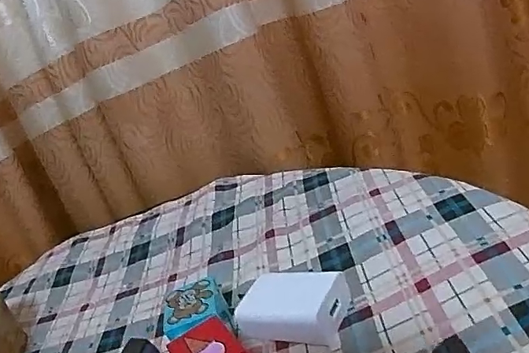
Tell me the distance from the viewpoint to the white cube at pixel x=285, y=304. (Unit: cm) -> approx. 25.1 cm
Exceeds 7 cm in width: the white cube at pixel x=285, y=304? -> nope
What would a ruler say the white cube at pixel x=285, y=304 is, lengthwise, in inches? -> approx. 2.3 in
